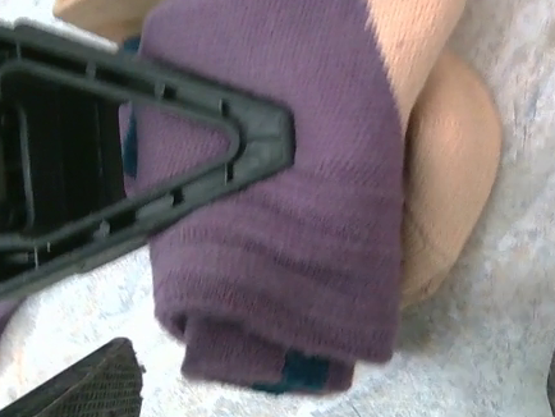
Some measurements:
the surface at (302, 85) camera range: 4 in
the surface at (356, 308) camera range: 4 in
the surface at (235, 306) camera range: 4 in
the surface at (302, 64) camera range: 4 in
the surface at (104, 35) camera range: 9 in
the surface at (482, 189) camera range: 5 in
